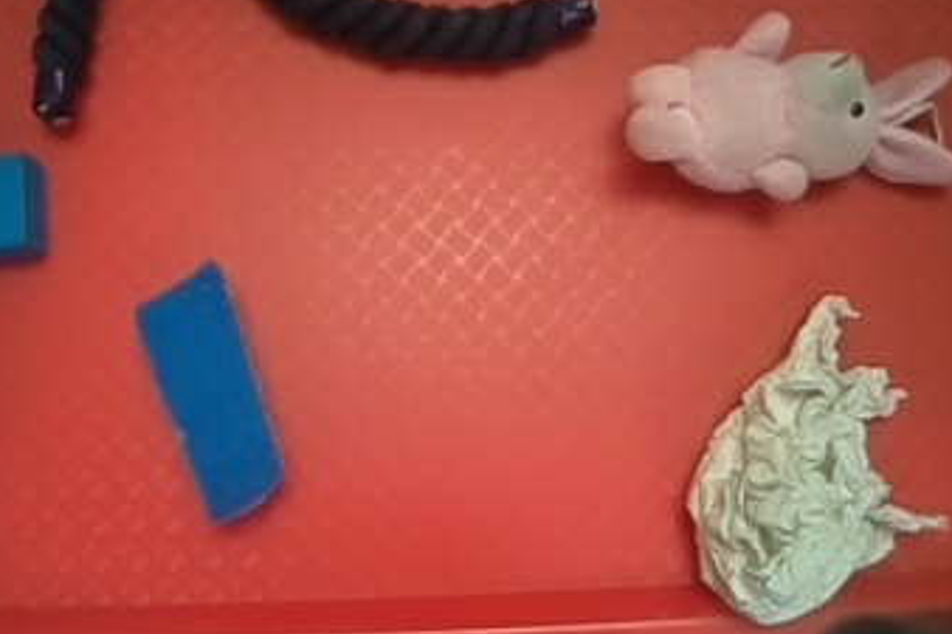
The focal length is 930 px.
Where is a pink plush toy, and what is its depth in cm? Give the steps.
Location: (787, 116)
Opposite edges: (781, 14), (800, 196)
Size in the image = sqrt((800 - 781)^2 + (196 - 14)^2) = 183 px
Physical size: about 5.3 cm
Distance from the camera = focal length * physical size / size in the image = 930 * 5.3 / 183 = 26.9 cm
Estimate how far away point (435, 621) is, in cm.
27.5
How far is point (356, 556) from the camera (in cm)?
28.3
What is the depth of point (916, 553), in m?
0.287
